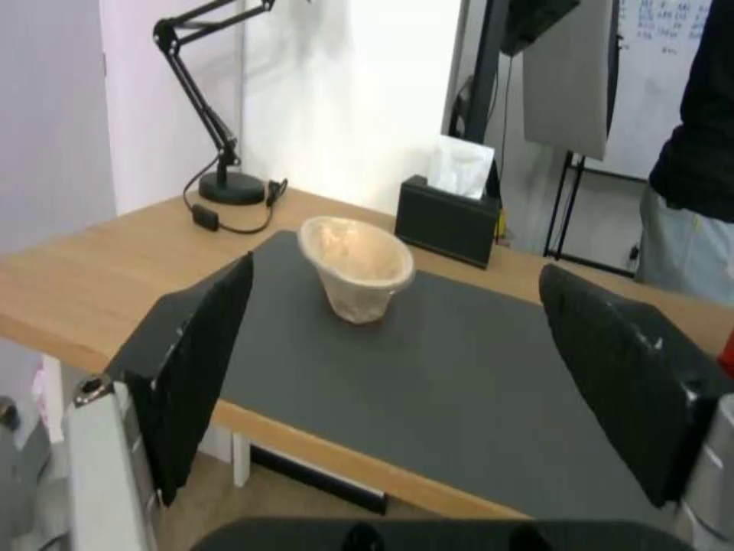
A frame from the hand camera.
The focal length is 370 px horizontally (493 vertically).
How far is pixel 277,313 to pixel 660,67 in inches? Best guess: 110.1 in.
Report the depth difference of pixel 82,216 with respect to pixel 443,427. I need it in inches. Roughly 25.6 in farther from the camera.
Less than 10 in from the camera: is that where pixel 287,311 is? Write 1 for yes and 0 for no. 0
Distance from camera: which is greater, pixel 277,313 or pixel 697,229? That would be pixel 697,229.
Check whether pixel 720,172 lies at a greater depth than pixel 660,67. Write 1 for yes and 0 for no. 0
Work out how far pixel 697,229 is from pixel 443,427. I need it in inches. ~44.9 in
